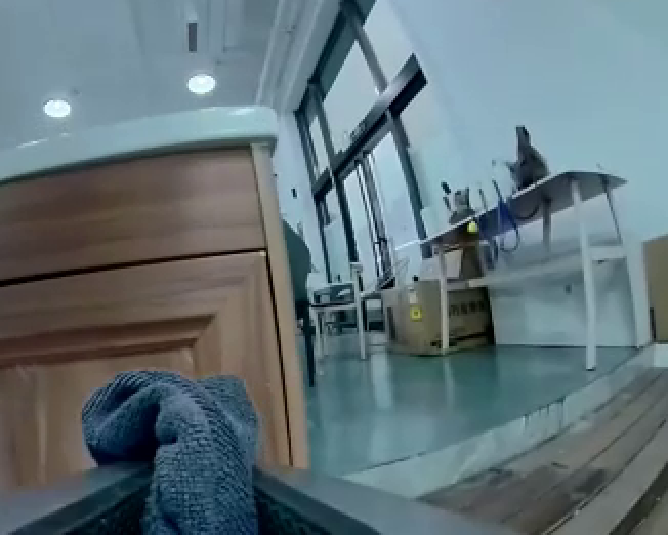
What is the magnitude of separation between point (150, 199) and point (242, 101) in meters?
7.048

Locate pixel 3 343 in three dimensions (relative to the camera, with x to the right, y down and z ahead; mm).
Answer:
(-194, 41, 110)

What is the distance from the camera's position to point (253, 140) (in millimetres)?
196

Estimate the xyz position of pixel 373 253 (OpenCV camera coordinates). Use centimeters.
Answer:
(52.9, -19.1, 433.1)

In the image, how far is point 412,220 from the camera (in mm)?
3633

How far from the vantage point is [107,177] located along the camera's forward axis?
15.8 centimetres

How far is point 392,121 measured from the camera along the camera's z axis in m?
3.607

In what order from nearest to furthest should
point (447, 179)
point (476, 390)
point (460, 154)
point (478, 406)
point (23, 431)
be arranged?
point (23, 431), point (478, 406), point (476, 390), point (460, 154), point (447, 179)

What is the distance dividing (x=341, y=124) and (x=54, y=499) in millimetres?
5229

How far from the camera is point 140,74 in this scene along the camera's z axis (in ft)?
15.077

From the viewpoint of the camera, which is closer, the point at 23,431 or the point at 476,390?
the point at 23,431

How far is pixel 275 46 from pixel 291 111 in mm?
1552

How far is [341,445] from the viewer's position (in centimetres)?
73.1

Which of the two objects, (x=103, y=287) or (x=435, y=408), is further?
(x=435, y=408)

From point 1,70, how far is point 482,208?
6859 mm

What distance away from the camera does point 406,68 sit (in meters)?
3.164

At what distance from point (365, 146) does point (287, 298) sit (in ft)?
14.320

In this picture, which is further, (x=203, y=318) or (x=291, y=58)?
(x=291, y=58)

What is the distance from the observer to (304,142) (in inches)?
235.69

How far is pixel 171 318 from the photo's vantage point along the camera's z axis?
0.157 m

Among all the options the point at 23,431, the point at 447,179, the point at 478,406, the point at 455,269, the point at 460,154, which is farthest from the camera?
the point at 447,179

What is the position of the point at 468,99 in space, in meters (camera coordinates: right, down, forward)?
(1.094, -1.274, 2.406)

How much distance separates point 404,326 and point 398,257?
175.5cm
